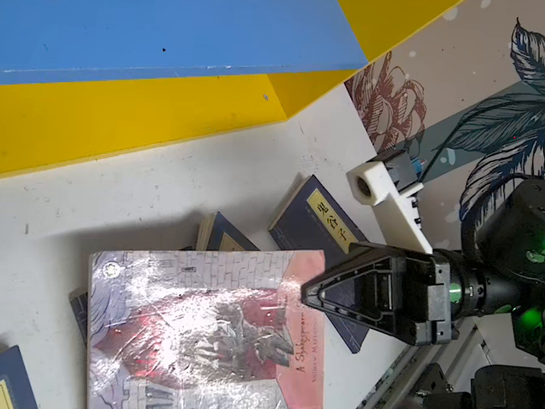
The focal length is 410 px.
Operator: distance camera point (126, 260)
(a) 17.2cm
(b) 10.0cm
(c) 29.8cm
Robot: (c)
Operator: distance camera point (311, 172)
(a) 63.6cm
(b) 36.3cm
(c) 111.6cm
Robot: (a)
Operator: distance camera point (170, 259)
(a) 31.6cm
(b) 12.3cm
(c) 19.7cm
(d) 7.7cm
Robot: (a)
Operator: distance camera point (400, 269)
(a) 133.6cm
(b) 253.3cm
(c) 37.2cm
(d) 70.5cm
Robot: (c)
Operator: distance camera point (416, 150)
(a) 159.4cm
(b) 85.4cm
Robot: (b)
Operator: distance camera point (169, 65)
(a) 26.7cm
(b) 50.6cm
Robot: (a)
